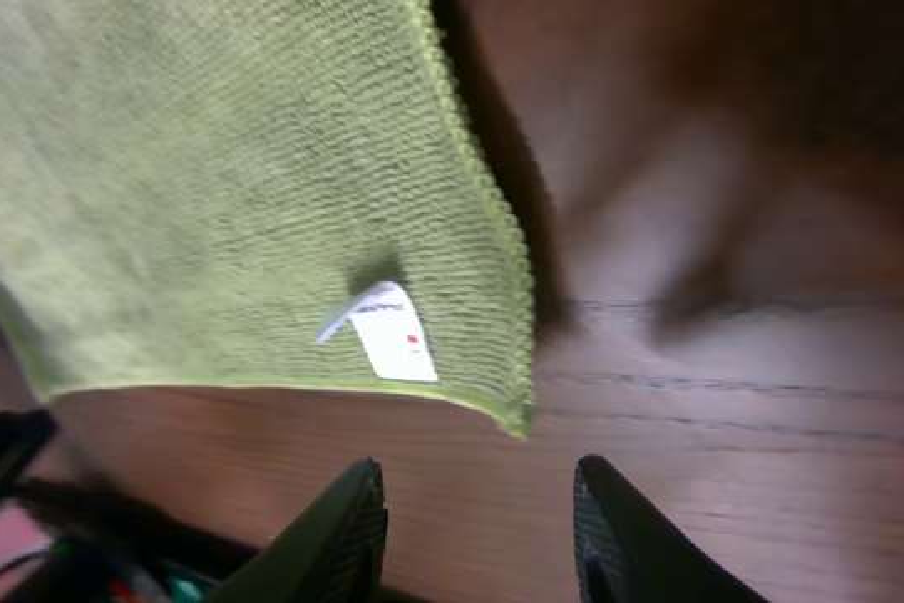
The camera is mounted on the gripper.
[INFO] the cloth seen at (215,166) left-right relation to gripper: Left.
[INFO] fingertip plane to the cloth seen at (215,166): 6.6 centimetres.
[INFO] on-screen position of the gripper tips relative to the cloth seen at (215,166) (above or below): Below.
